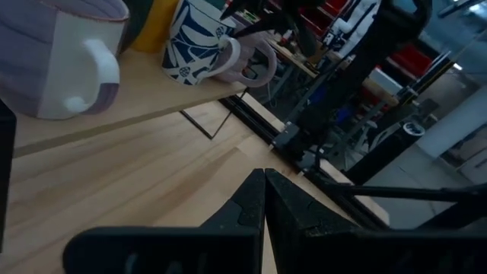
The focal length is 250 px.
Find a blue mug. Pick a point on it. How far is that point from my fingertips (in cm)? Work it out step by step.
Where the fingertips would meet: pixel (267, 182), depth ≈ 11.0 cm
Blue mug: pixel (200, 38), depth ≈ 32.3 cm
Ahead = object depth − fingertip depth = 32.3 − 11.0 = 21.3 cm
Right of the fingertips ≈ -6.9 cm
Down from the fingertips ≈ -15.2 cm
Distance = √(ahead² + right² + down²) = √(21.3² + (-6.9)² + (-15.2)²) = 27.1 cm
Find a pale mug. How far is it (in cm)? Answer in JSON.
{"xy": [62, 34], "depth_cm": 15.3}
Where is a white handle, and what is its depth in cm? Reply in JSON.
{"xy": [102, 55], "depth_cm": 16.6}
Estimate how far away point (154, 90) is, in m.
0.322
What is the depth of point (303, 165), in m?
0.673
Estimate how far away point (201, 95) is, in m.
0.381
